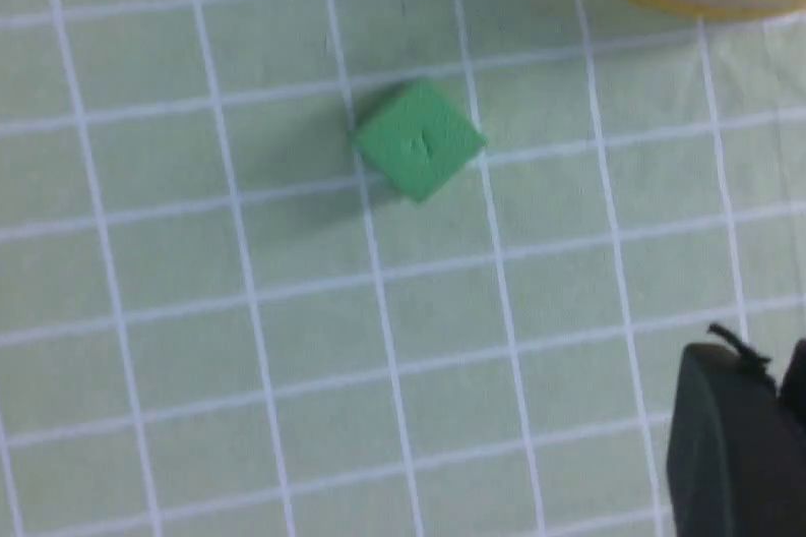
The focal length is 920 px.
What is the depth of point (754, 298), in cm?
36.6
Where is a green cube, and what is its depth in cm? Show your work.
Pixel: (416, 138)
Opposite edges: (385, 104), (451, 176)
Apparent size = √((451 − 385)² + (176 − 104)²) = 98 px
Actual size ≈ 3.4 cm
Depth = focal length × actual size ÷ apparent size = 920 × 3.4 ÷ 98 = 31.9 cm
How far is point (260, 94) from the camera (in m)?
0.338
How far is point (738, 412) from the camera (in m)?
0.094
